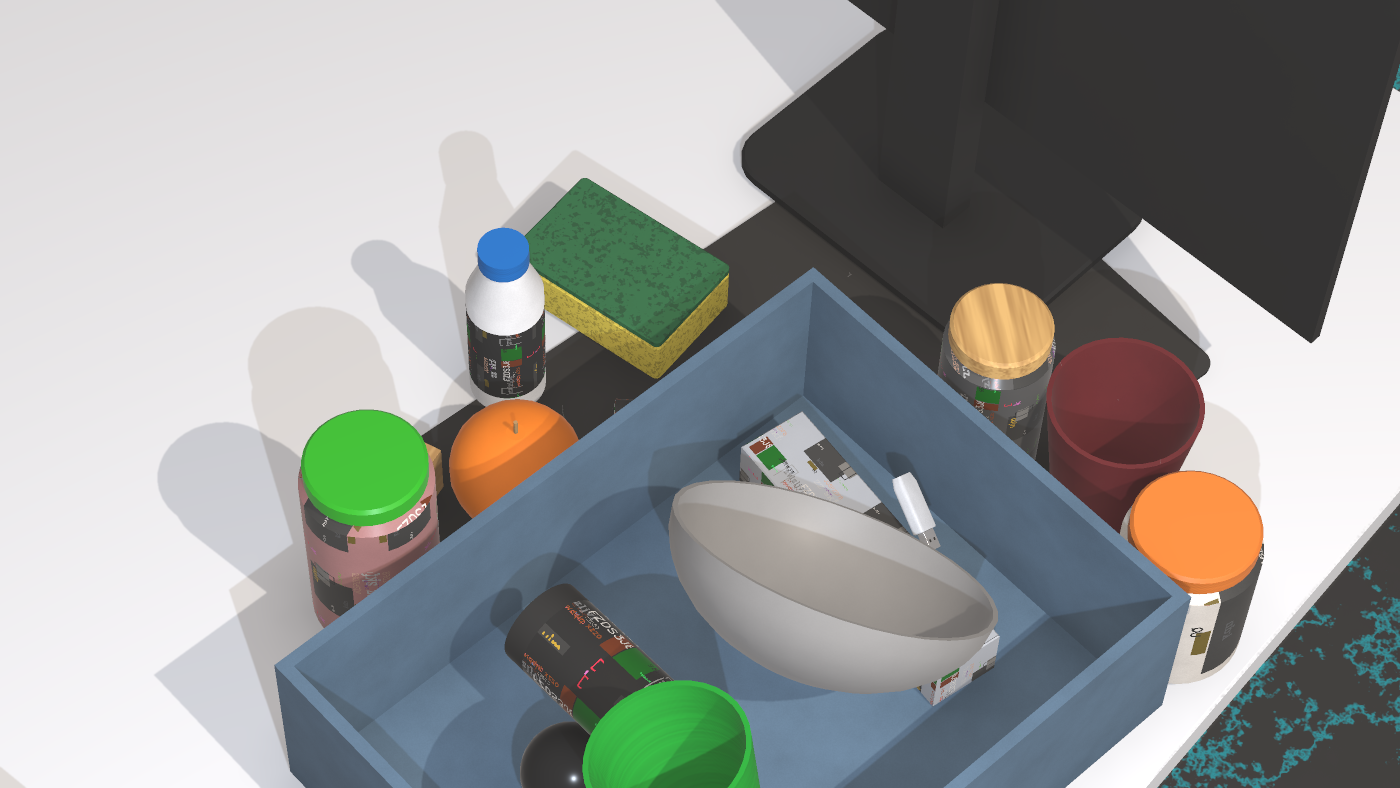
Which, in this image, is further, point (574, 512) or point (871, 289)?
point (871, 289)

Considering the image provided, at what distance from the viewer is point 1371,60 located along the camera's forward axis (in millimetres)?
1827

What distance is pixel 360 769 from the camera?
6.114 feet

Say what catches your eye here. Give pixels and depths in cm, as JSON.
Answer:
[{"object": "cup", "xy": [1120, 421], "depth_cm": 208.2}, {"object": "bottle", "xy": [505, 321], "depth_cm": 204.0}]

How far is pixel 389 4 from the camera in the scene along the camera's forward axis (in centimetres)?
230.1

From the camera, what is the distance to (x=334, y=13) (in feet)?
7.530

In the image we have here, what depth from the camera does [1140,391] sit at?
205.8 cm

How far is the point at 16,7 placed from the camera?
7.517ft

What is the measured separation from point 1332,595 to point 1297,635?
0.050 m

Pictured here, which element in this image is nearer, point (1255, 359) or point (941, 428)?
point (941, 428)

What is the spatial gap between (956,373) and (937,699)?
0.613 ft

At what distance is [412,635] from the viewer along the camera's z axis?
6.416ft

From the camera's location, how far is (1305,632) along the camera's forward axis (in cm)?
281.4

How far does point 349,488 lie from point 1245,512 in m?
0.499

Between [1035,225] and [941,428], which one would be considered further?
[1035,225]

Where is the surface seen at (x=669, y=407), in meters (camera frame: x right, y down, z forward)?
(-0.017, 0.008, 2.001)

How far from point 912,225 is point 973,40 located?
179 mm

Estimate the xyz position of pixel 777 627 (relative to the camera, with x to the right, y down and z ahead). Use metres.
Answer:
(0.041, 0.123, 1.845)
